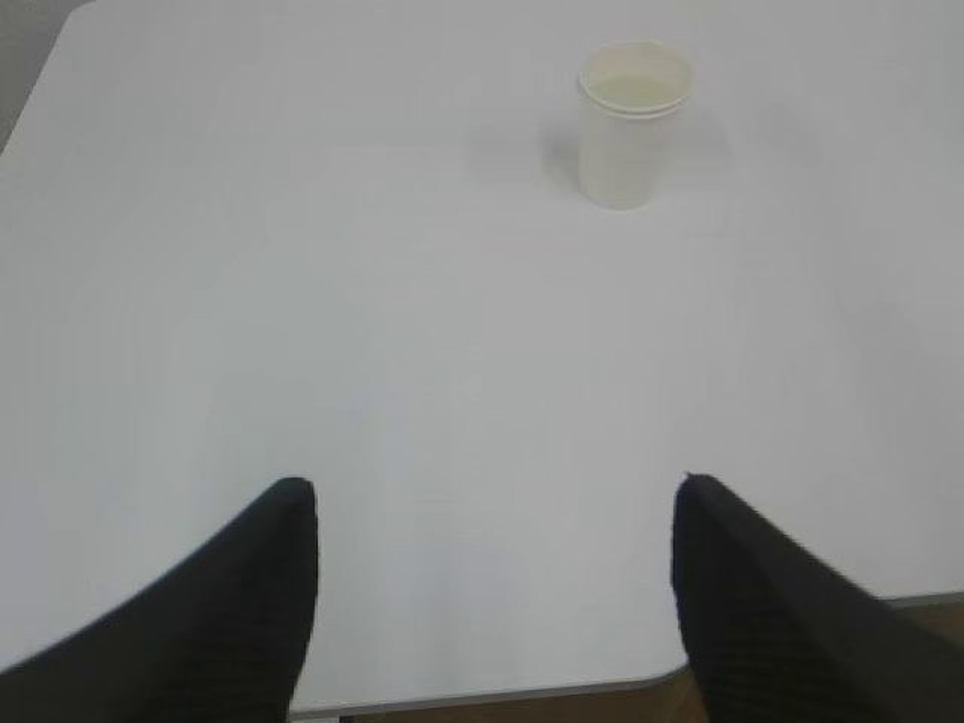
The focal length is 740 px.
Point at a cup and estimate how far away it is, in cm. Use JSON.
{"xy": [634, 83], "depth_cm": 45.9}
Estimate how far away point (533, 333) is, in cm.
41.8
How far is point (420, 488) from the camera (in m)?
0.36
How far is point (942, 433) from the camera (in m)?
0.38
